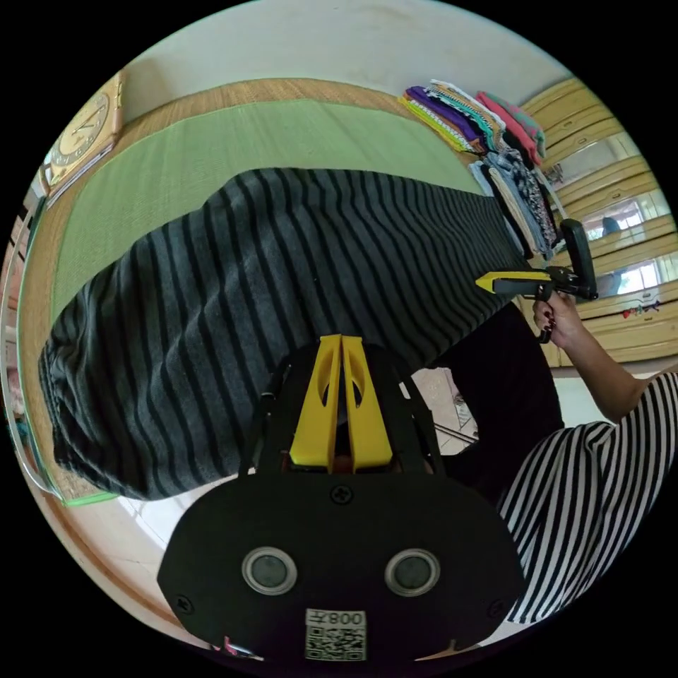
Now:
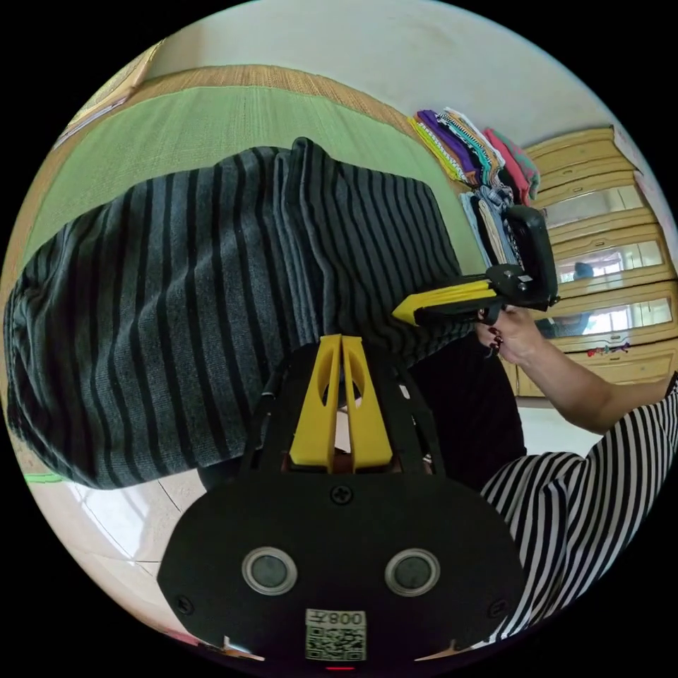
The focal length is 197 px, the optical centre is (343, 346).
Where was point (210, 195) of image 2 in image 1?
[205, 236]
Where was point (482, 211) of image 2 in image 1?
[494, 179]
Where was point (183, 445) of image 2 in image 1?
[215, 459]
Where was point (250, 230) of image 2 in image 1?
[249, 259]
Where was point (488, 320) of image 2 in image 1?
moved
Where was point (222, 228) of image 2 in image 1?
[225, 263]
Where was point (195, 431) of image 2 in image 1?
[224, 446]
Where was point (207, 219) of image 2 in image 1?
[208, 259]
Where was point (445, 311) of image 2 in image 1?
moved
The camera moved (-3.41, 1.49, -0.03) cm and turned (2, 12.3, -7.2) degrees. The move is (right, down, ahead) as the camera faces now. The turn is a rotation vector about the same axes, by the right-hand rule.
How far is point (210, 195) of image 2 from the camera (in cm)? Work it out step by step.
In image 1: (205, 236)
Lens distortion: too large to triangulate
Estimated depth ≈ 13.3 cm
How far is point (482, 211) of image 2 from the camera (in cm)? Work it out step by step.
In image 1: (494, 179)
Lens distortion: too large to triangulate
Estimated depth ≈ 49.4 cm
